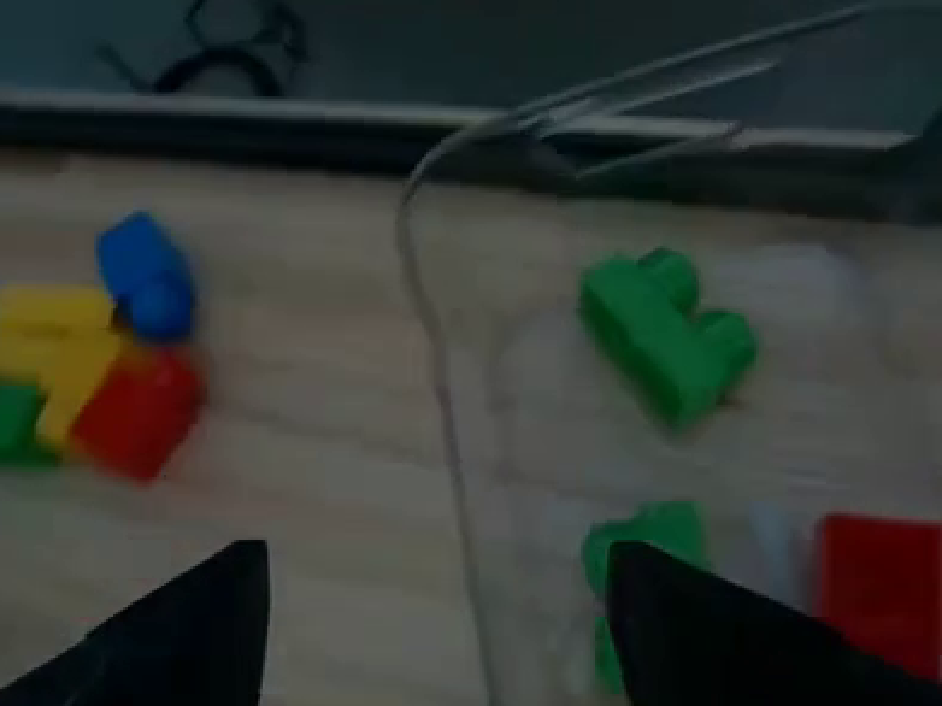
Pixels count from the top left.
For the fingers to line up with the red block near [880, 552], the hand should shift 0.145 metres right.
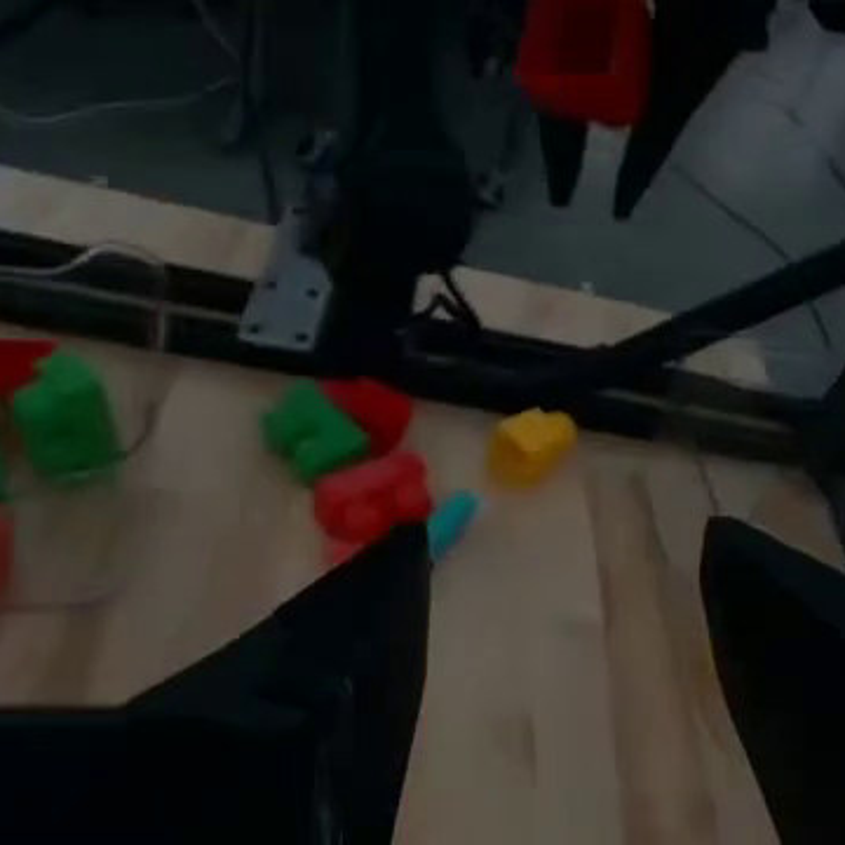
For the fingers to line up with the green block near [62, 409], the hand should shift 0.232 metres left.
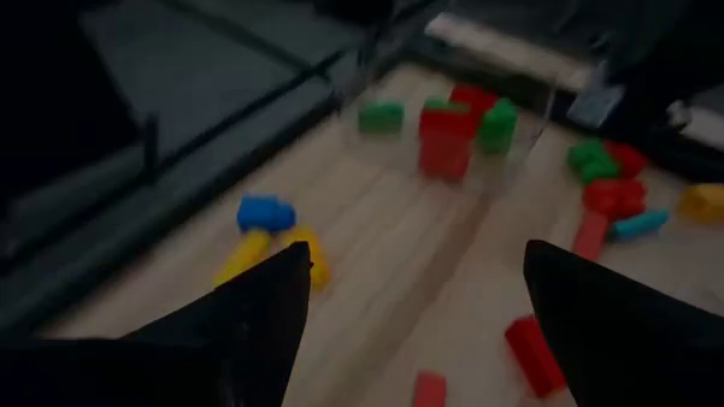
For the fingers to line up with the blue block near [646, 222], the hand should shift 0.284 metres right.
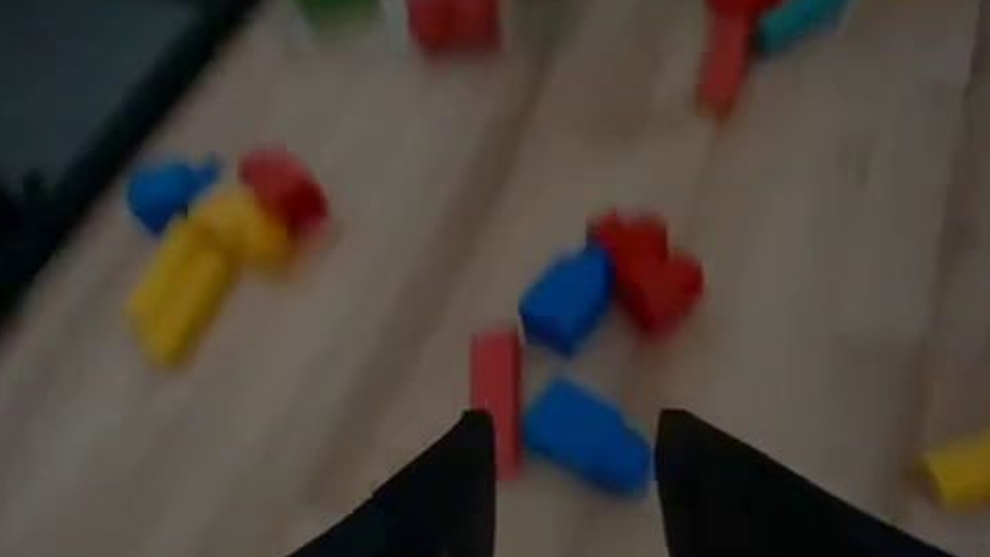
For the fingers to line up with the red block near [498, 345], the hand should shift 0.024 metres left.
